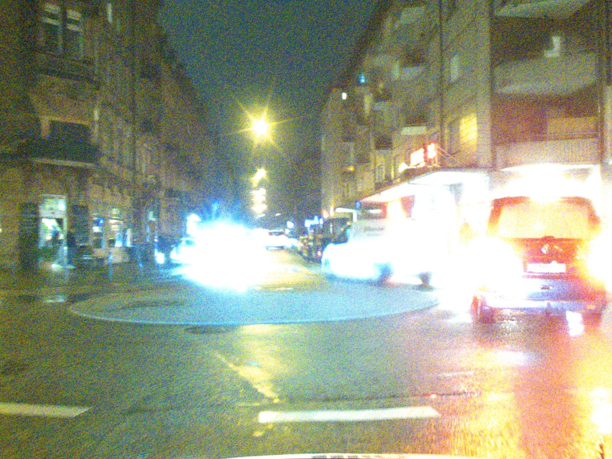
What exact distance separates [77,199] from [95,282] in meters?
7.66

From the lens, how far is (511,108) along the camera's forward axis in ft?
74.2

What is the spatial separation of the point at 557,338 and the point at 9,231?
78.6 ft

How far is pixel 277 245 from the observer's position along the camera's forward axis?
6658cm

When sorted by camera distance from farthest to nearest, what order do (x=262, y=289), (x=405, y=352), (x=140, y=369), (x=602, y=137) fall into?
(x=602, y=137)
(x=262, y=289)
(x=405, y=352)
(x=140, y=369)

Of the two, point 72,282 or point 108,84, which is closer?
point 72,282

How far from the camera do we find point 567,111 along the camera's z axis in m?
22.8

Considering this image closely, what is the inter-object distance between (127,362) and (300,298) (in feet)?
18.8

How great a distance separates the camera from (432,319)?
10.2 metres

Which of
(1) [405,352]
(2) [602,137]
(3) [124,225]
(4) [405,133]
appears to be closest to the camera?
(1) [405,352]

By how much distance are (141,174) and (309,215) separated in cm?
2129

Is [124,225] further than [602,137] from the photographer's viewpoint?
Yes

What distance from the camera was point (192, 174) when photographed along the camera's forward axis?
65.8 m

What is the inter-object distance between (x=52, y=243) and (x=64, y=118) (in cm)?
582

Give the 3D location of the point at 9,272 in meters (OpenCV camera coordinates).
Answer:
(-12.32, 1.72, 26.15)

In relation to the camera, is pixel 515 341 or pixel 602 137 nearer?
pixel 515 341

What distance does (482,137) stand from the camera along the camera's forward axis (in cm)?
2262

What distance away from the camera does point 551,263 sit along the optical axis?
28.6 feet

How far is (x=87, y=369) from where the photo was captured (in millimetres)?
6947

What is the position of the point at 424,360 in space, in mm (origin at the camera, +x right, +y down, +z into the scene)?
(1404, 1476, 7266)

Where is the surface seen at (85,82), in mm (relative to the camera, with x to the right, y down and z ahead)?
(-9745, -6191, 27708)

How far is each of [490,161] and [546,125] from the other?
8.11 ft

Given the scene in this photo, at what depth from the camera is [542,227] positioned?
8.81 meters
